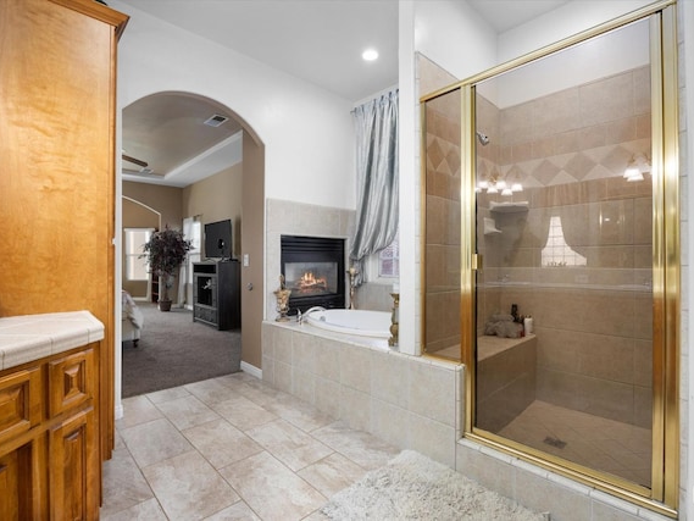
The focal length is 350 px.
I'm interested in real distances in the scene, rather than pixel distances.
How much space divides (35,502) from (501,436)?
1948 millimetres

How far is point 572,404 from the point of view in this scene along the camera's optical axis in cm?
210

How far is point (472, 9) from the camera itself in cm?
259

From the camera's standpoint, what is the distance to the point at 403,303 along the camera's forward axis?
7.17ft

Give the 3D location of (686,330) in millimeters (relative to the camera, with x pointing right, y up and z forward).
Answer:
(1226, -251, 1254)

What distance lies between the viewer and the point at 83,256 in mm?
1850

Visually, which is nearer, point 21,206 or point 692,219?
point 692,219

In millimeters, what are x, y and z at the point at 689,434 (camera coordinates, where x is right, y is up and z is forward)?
(1177, -599, 1191)

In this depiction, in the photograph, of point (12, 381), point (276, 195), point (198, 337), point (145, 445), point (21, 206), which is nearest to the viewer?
point (12, 381)

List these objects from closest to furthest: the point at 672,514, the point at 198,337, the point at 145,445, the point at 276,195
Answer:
the point at 672,514 < the point at 145,445 < the point at 276,195 < the point at 198,337

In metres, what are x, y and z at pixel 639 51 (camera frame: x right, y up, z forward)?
(1.28, 0.91, 1.52)

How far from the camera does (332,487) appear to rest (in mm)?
1762

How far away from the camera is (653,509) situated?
130 cm

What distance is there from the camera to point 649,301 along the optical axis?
4.82 ft

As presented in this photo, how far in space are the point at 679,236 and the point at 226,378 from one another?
11.1 ft

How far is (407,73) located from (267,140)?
162 cm

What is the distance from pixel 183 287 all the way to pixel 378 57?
711 centimetres

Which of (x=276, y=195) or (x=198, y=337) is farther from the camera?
(x=198, y=337)

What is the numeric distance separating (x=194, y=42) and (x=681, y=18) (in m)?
3.10

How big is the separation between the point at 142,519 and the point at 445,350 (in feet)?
5.47

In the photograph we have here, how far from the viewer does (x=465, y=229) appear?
1985 mm

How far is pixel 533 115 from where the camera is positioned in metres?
2.30

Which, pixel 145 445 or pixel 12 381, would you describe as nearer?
pixel 12 381
